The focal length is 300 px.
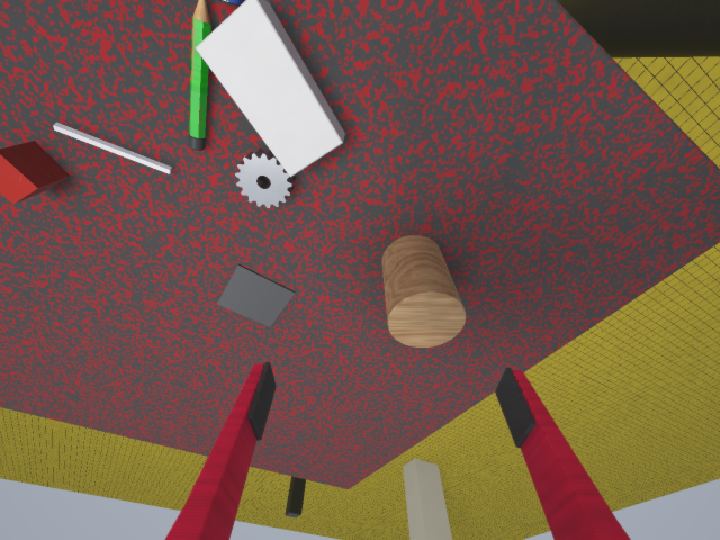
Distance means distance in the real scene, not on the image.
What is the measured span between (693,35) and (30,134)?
589mm

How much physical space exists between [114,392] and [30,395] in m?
0.13

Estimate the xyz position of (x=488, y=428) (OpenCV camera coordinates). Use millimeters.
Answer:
(962, 1181, 2212)

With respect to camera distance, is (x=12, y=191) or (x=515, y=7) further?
(x=12, y=191)

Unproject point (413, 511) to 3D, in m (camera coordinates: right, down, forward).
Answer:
(0.411, 1.858, 2.280)

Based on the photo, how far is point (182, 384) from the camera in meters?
0.41

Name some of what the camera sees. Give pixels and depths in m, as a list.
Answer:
- gear [261, 185]: 0.234 m
- box [272, 86]: 0.178 m
- tile [254, 296]: 0.314 m
- cube [27, 171]: 0.216 m
- cylinder [420, 294]: 0.205 m
- pencil [198, 78]: 0.195 m

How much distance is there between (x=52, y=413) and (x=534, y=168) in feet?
2.36

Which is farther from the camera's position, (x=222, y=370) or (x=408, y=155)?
(x=222, y=370)

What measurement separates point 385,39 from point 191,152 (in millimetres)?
163

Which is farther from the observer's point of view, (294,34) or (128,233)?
(128,233)

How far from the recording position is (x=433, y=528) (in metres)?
2.17

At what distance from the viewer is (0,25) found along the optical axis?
18.8cm

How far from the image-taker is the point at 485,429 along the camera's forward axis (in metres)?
2.22

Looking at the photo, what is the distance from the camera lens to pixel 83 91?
0.684ft

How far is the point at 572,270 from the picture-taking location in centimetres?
29.4

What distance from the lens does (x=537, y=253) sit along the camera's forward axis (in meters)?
0.28

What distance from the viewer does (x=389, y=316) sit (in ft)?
0.71
